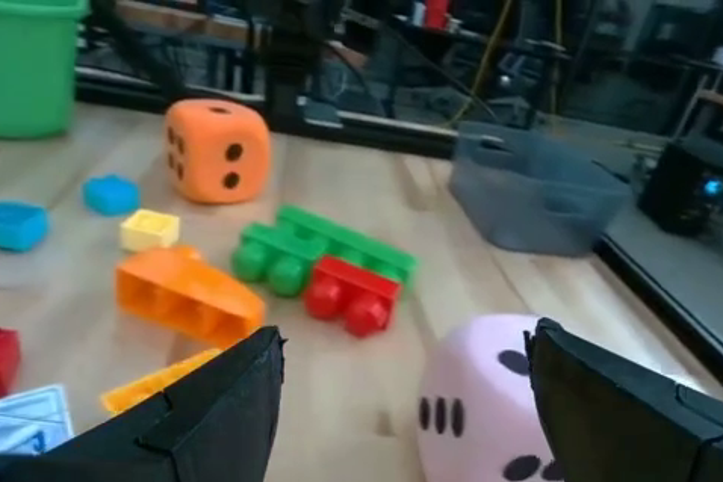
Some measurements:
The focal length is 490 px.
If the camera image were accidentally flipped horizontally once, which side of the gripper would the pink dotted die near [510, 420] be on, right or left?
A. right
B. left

B.

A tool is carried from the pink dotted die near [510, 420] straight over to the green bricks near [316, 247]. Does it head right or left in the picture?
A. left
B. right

A.

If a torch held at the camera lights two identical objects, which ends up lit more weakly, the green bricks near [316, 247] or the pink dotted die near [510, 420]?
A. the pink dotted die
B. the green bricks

B.

